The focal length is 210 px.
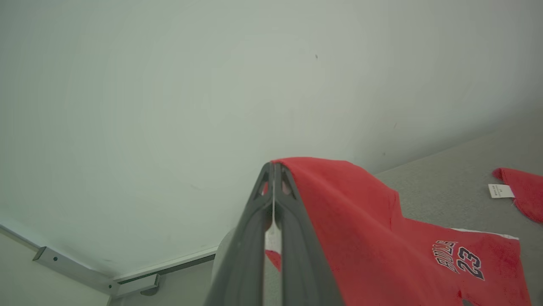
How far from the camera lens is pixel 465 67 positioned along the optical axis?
0.442 metres

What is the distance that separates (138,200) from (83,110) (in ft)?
0.906

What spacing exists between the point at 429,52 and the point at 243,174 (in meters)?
0.502

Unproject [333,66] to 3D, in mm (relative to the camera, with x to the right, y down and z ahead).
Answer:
(128, -162, 417)

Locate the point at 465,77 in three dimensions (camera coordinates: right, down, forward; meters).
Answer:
(0.448, -0.160, 0.456)

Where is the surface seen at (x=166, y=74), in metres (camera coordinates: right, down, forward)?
(-0.195, -0.139, 0.395)

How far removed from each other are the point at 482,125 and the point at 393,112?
28.7cm

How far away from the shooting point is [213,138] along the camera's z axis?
1.593ft

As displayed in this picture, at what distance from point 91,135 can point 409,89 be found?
2.348ft

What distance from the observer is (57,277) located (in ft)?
1.741

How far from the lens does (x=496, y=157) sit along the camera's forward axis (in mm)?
362

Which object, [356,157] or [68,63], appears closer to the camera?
[68,63]

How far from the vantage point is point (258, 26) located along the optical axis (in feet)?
1.202

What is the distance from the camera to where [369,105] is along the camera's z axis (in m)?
0.474

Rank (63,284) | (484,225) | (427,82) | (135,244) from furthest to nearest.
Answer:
(135,244) > (63,284) > (427,82) > (484,225)

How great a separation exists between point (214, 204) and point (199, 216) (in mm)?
78

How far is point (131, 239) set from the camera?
26.55 inches

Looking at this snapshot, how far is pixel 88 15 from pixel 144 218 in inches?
20.76

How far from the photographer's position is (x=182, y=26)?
355mm

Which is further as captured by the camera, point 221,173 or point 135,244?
point 135,244

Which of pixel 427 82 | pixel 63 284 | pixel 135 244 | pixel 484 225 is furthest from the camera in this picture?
pixel 135 244

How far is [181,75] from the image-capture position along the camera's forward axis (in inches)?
15.74

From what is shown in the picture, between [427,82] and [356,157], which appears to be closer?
[427,82]
